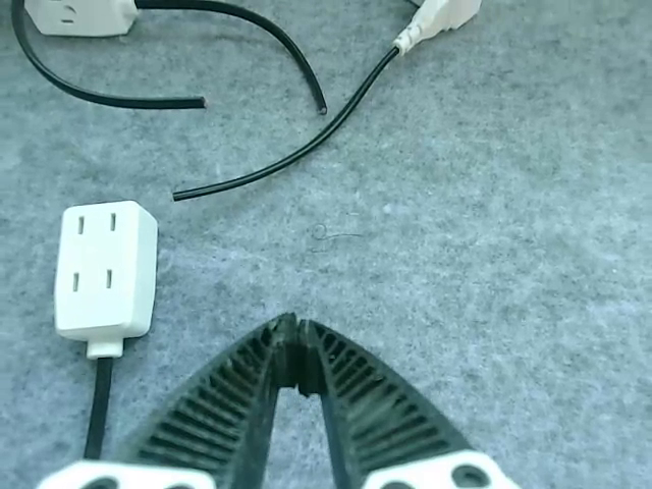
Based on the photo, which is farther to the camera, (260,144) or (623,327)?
(260,144)

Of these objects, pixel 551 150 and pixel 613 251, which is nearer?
pixel 613 251

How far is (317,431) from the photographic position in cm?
15.8

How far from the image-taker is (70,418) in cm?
16.0

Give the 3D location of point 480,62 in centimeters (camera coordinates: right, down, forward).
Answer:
(7.1, -9.2, 23.2)

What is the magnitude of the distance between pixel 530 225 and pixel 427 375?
0.077 meters

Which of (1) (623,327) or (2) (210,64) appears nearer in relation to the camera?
(1) (623,327)

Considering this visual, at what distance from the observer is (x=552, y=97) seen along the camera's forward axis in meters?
0.221

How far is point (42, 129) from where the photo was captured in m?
0.216

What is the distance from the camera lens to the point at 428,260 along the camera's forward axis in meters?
0.184

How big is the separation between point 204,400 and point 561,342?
13.4 cm

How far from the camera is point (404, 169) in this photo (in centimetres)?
20.3

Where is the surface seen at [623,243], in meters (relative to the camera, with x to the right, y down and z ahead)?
(0.116, -0.001, 0.187)

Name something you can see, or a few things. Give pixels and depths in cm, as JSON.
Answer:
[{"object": "outlet block", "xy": [107, 269], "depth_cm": 16.3}]

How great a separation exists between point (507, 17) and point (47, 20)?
0.238m

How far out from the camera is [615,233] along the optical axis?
189 millimetres

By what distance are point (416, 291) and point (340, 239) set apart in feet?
0.121

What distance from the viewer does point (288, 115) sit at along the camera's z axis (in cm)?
21.8
